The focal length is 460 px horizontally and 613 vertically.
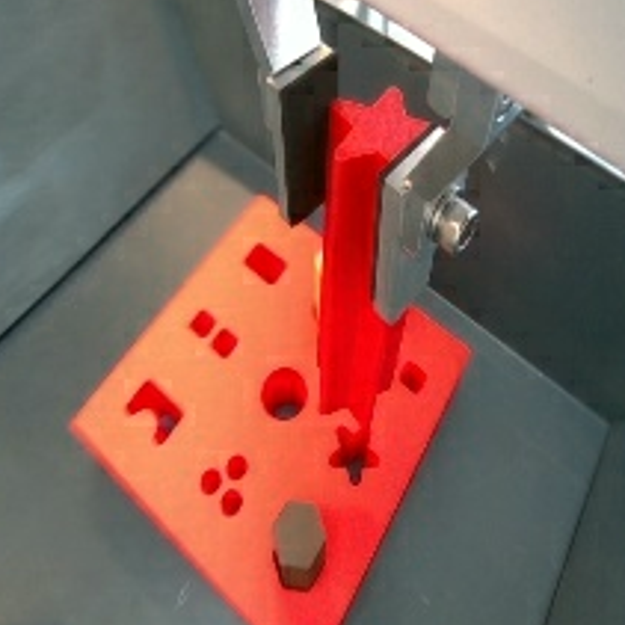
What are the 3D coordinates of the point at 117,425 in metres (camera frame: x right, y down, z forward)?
(-0.150, 0.065, 0.358)

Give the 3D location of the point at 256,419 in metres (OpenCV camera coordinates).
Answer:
(-0.043, 0.062, 0.358)

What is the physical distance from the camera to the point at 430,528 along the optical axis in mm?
370

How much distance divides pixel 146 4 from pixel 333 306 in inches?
19.08

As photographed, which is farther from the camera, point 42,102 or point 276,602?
point 42,102

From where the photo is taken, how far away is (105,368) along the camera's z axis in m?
0.43

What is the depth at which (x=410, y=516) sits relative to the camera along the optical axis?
374mm

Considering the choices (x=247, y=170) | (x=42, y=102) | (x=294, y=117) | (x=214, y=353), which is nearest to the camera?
(x=294, y=117)

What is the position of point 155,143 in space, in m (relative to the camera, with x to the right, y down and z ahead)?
(-0.176, -0.142, 0.529)

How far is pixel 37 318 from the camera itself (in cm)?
46.0

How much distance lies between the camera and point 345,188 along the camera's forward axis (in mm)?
137

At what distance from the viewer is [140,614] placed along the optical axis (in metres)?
0.35

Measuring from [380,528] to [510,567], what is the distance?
121mm

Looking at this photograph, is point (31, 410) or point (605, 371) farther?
point (31, 410)

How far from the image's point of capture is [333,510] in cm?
32.8

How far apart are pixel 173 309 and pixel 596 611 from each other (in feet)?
1.22

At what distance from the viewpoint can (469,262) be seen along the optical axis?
0.43 metres

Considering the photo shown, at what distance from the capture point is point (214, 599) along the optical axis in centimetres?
34.9

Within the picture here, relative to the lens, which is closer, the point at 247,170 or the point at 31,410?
the point at 31,410

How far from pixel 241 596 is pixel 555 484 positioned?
0.27 m

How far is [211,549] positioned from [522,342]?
0.31 m

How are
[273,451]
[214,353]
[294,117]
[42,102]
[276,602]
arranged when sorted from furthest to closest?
1. [42,102]
2. [214,353]
3. [273,451]
4. [276,602]
5. [294,117]

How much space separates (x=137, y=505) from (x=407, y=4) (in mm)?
378
